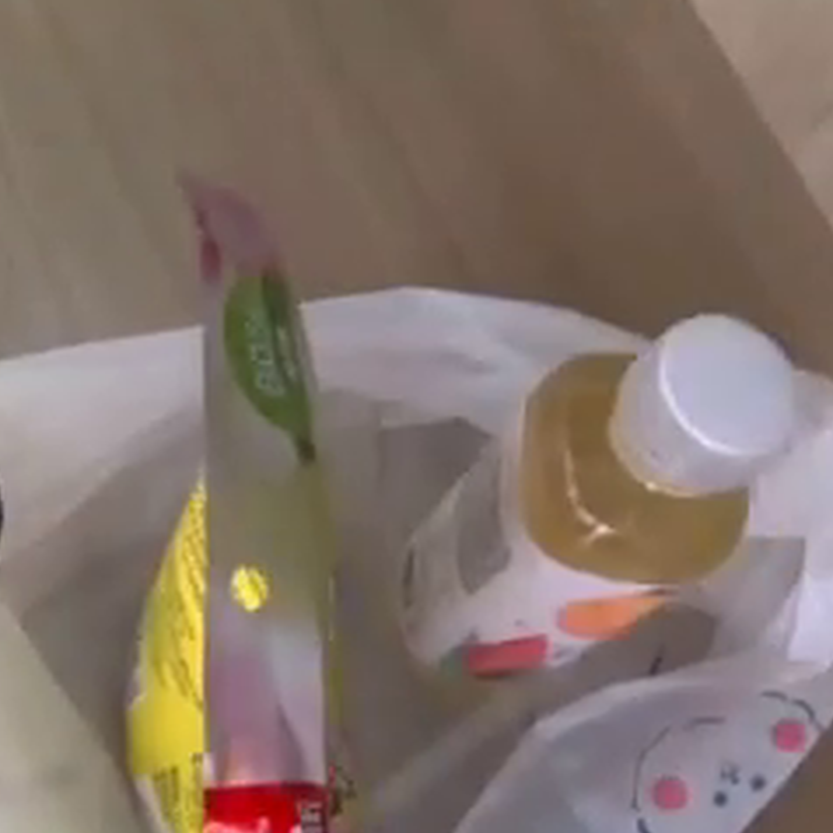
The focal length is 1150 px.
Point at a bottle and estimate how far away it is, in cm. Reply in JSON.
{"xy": [586, 523], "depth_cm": 29.7}
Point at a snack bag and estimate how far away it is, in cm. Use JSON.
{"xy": [236, 687], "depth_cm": 18.9}
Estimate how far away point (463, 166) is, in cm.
50.2
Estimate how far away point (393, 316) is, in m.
0.405
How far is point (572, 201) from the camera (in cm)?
50.8
